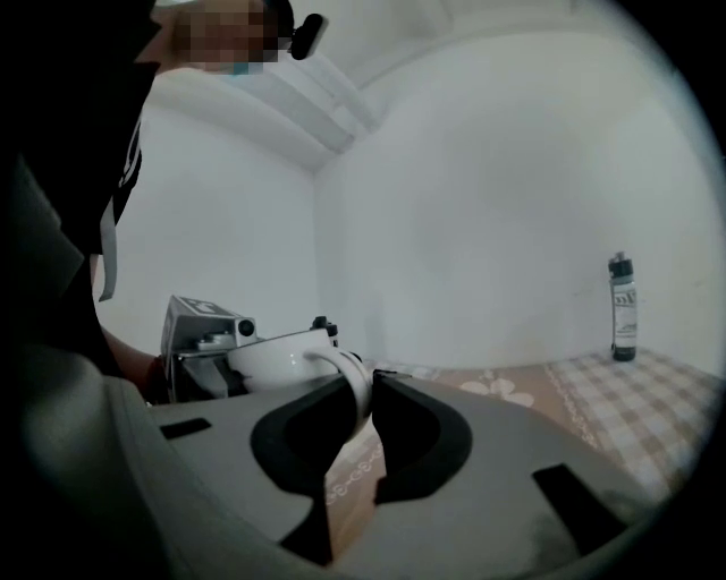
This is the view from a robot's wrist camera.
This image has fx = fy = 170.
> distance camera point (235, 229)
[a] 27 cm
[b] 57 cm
[b]
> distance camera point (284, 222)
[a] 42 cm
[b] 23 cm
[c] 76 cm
[c]
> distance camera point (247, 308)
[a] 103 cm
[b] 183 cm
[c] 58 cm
[c]
